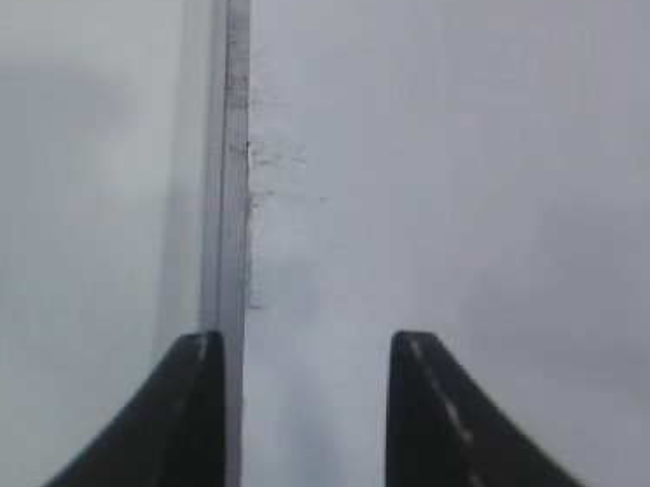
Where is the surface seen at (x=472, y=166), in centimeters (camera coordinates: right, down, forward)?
(6.6, -3.5, 38.7)

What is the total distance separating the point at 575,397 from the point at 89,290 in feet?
0.627

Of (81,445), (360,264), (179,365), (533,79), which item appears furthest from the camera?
(533,79)

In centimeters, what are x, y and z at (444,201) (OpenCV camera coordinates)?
(5.2, -1.8, 37.5)

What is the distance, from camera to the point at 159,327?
332mm

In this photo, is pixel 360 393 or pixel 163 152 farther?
pixel 163 152

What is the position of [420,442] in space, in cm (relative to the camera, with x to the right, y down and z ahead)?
(1.1, 2.2, 10.0)

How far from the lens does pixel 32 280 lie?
0.333m

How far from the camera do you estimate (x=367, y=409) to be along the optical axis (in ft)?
1.060

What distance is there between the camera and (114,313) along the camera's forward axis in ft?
1.088

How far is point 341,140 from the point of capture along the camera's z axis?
15.04 inches

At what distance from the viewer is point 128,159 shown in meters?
0.367

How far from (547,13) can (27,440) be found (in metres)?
0.322

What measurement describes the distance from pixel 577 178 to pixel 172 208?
0.182 metres

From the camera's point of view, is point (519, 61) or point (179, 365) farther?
point (519, 61)

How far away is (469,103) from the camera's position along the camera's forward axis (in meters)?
0.405

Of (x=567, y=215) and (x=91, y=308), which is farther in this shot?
(x=567, y=215)

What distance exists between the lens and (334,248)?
35.4 centimetres

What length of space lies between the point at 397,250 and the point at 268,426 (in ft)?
0.302

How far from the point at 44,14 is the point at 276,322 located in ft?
0.633

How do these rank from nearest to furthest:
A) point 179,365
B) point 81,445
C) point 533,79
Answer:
point 179,365, point 81,445, point 533,79

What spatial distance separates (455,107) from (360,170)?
0.203 feet

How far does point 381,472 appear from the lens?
0.312m
